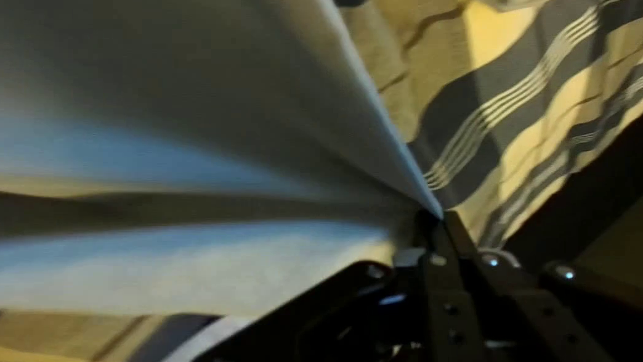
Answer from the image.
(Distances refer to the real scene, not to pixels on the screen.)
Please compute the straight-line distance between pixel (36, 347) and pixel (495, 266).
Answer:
0.296 m.
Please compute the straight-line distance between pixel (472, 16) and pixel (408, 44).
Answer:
0.061 m.
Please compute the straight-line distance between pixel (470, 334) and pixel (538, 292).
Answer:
0.025 m.
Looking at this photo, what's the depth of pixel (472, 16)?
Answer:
0.341 m.
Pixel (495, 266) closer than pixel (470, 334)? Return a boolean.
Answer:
False
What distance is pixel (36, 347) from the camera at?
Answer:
0.294 m.
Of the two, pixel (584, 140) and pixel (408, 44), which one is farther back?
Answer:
Pixel (584, 140).
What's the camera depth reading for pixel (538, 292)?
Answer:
0.100 m.
